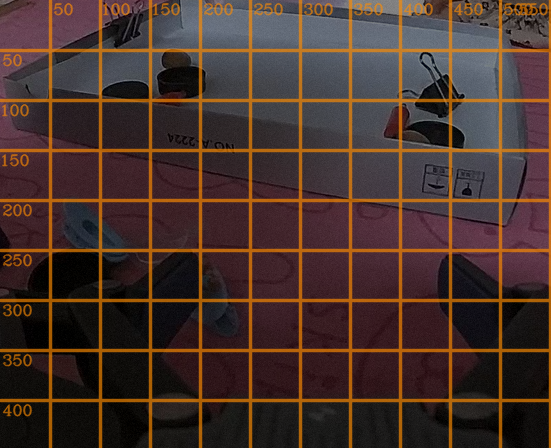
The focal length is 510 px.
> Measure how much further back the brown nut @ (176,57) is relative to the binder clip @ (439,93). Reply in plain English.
The brown nut @ (176,57) is farther by 2.0 inches.
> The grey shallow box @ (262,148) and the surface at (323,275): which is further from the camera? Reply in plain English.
I'd go with the grey shallow box @ (262,148).
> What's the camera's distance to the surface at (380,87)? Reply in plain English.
That's 13.4 inches.
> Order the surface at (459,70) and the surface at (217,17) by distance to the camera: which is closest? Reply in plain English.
It looks like the surface at (459,70) is nearer.
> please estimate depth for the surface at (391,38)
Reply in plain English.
Its depth is about 15.7 inches.
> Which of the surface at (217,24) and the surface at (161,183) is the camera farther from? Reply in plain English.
The surface at (217,24) is farther.
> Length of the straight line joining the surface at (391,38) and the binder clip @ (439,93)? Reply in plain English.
I'd say 4.6 inches.
